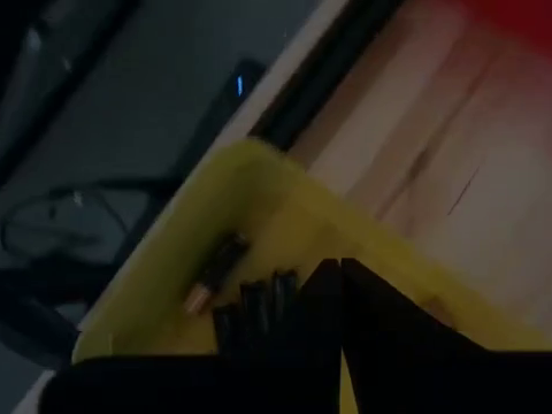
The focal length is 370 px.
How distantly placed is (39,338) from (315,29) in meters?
0.222

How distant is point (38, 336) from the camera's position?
0.196 m

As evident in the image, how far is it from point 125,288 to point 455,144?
0.606 ft

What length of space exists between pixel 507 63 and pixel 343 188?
11.7 centimetres

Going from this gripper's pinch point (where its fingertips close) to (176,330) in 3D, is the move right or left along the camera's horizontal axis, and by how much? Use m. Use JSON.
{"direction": "left", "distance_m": 0.077}

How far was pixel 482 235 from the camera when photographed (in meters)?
0.191

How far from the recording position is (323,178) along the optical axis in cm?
21.6

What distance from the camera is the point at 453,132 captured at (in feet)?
0.662

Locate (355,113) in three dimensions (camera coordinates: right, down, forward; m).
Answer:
(0.047, -0.055, 0.217)

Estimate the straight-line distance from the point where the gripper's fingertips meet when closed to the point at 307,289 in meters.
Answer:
0.028

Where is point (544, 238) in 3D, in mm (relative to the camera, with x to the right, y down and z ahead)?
(141, 17, 183)

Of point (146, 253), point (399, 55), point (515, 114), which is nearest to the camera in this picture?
point (146, 253)

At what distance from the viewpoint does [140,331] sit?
20.2cm

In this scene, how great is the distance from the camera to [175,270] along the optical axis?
0.640 feet

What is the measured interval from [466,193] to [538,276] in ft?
0.184

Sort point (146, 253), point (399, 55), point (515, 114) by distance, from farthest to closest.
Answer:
point (399, 55), point (515, 114), point (146, 253)

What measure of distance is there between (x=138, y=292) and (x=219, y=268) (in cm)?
4.5

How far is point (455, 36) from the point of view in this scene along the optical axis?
8.23 inches

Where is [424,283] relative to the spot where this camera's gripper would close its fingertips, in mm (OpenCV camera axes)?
(61, 21, 86)

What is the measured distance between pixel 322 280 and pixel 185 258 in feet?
0.403

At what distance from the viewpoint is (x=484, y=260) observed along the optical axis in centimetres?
18.9

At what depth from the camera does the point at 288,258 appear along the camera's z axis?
0.703 feet

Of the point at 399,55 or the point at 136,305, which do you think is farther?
the point at 399,55

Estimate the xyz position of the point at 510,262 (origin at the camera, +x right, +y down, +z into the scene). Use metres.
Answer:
(0.124, 0.030, 0.186)

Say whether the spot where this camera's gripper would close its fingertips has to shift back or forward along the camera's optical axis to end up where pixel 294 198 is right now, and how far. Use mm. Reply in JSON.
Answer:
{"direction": "forward", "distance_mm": 110}

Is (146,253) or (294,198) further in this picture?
(294,198)
